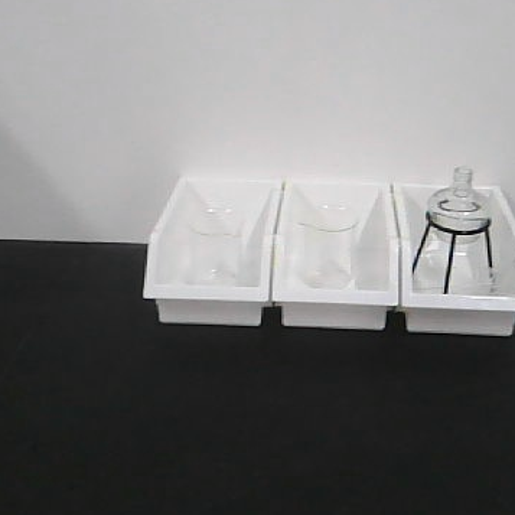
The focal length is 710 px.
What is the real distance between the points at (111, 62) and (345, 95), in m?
0.335
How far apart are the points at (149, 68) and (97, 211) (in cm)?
24.6
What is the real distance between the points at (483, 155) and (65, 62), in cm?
61.5
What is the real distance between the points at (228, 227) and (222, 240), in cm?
2.4
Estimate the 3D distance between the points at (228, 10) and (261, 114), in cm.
15.2
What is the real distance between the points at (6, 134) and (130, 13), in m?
0.279
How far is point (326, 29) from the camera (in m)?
0.967
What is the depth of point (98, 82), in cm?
102.0
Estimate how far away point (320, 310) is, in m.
0.900
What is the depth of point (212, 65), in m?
1.000
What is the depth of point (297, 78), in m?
0.998
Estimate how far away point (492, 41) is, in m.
0.960
